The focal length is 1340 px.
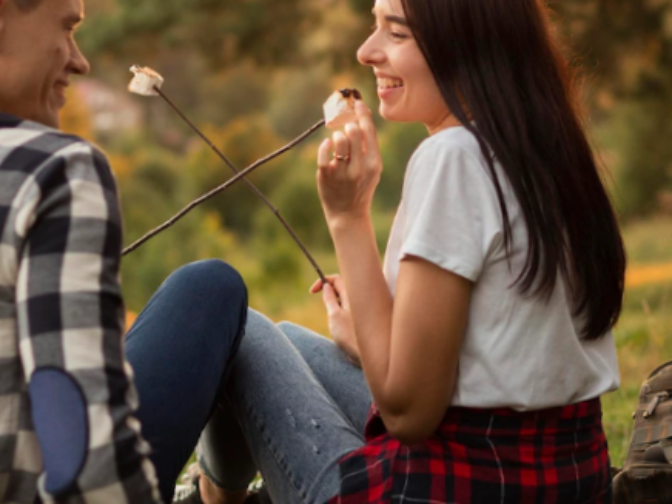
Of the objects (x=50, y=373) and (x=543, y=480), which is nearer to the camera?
(x=50, y=373)

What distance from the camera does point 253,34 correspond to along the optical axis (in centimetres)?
1003

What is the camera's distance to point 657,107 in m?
11.1

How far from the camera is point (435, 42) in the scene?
7.22 feet

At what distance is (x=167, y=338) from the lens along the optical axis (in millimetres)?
2274

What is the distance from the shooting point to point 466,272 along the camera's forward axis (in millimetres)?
2032

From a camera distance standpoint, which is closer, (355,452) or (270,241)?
(355,452)

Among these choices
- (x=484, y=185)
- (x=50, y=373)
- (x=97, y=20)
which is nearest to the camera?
(x=50, y=373)

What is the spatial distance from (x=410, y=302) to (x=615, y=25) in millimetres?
8279

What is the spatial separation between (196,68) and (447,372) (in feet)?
137

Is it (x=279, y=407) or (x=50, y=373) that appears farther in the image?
(x=279, y=407)

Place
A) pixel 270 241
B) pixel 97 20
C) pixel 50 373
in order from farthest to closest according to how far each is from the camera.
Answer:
pixel 270 241 > pixel 97 20 > pixel 50 373

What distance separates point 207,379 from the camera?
7.51 ft

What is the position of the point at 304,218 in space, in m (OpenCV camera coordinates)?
(-0.53, -0.57, 22.41)

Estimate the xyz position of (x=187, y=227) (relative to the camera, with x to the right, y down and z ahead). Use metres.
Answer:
(-2.38, -0.40, 21.50)

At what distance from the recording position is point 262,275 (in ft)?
63.8

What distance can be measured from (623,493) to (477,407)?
37.5 inches

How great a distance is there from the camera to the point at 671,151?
2012 centimetres

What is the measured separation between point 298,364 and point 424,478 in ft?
1.53

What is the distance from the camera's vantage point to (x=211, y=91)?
43.6 m

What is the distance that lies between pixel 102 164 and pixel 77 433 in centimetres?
36

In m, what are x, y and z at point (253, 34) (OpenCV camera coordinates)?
(-0.62, -1.63, 10.03)

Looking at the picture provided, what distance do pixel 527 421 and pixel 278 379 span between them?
514 mm
